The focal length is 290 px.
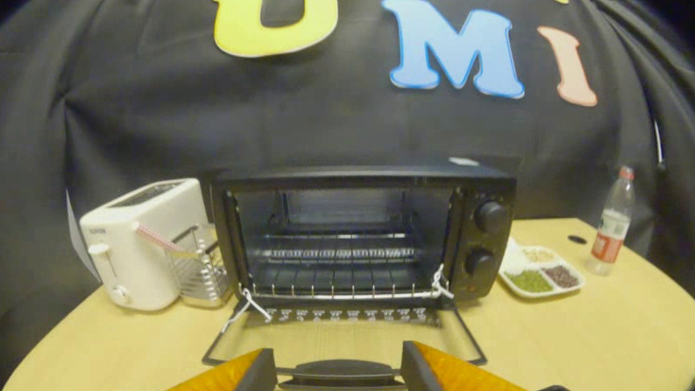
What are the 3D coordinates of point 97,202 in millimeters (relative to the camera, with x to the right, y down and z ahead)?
(-736, -6, 588)

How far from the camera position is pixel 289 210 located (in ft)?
1.81

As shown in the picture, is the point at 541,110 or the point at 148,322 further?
the point at 541,110

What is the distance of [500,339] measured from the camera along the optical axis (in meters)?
0.27

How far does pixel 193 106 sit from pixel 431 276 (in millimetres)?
645

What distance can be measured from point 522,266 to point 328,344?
1.172ft

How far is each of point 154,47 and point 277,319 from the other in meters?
0.78

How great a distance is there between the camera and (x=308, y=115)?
61.4 centimetres

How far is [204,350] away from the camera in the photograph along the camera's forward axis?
0.876 ft

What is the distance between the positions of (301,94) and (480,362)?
2.117 feet

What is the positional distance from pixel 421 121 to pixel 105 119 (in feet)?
2.72

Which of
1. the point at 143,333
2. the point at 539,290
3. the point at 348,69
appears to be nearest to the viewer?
the point at 143,333

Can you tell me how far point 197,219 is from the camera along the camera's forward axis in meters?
0.46

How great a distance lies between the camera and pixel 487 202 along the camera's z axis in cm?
29.4

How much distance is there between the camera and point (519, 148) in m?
0.63

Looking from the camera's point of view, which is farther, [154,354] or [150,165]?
[150,165]

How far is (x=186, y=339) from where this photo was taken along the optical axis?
0.924 feet

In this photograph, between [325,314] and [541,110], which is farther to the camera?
[541,110]

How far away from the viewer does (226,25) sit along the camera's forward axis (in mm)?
522

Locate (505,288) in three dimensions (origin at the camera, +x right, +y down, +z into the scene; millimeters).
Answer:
(255, 159, 373)

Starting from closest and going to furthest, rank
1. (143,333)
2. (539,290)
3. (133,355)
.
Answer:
1. (133,355)
2. (143,333)
3. (539,290)

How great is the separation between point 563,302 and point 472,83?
1.876 feet

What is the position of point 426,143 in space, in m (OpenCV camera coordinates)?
(0.186, -0.142, 0.635)
